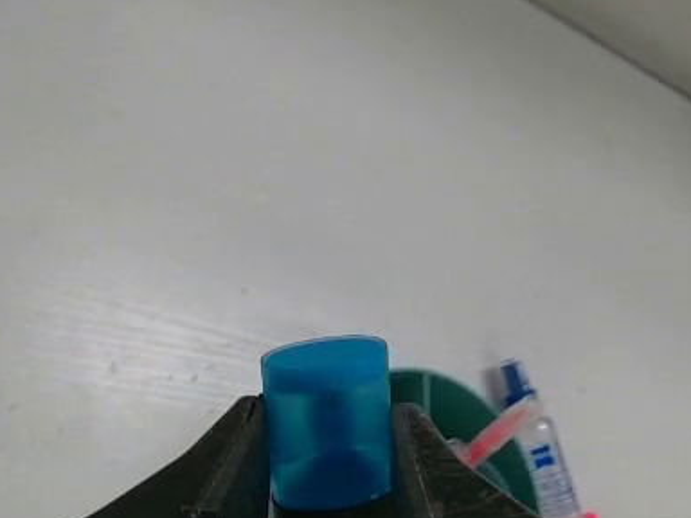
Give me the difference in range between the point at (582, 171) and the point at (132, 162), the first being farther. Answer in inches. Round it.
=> 9 inches
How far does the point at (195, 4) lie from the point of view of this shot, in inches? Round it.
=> 19 inches
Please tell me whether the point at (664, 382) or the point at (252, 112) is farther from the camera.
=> the point at (664, 382)
